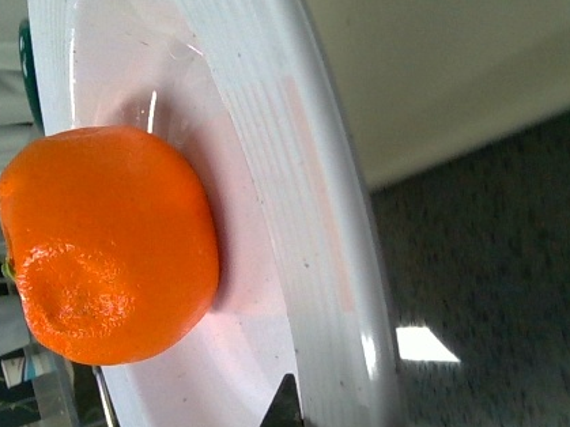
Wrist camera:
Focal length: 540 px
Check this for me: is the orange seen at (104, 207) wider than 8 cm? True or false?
False.
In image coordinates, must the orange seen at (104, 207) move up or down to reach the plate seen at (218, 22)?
Up.
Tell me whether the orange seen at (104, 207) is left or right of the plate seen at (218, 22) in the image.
Left.
